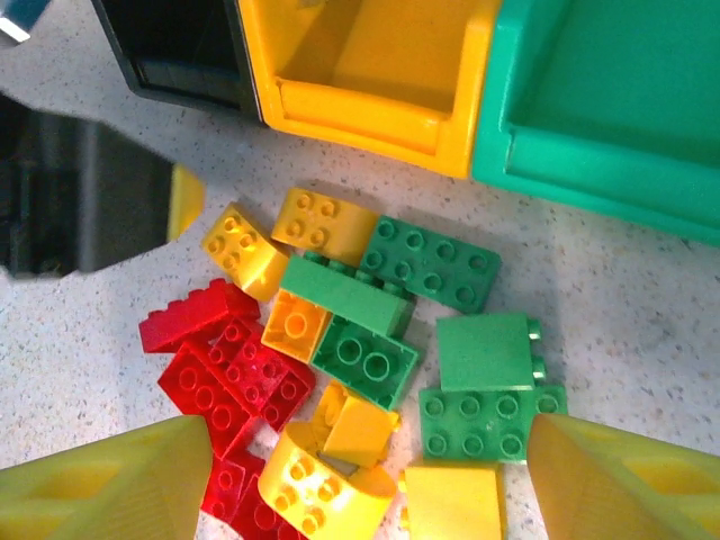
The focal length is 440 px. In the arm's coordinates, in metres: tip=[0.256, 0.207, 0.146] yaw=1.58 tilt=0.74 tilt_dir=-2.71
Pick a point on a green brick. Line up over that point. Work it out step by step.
Green brick: at (483, 422)
Going straight down, the gripper lands at: (458, 399)
Gap right in the picture ≈ 0.011 m
Gap up in the picture ≈ -0.009 m
Picture right, in the arm's axes = (cos(yaw), sin(yaw)) = (cos(1.58), sin(1.58)) = (-0.009, 1.000)
Picture up, in the arm's axes = (-sin(yaw), cos(yaw)) = (-1.000, -0.009)
Move = gap right * picture right + gap up * picture up = 0.011 * (-0.009, 1.000) + (-0.009) * (-1.000, -0.009) = (0.009, 0.011) m
Goal = tip + move = (0.256, 0.207) + (0.009, 0.011) = (0.265, 0.218) m
Length of the move = sqrt(0.009^2 + 0.011^2) = 0.014 m
Lined up before the move (within 0.02 m)? 0.014 < 0.02, so yes
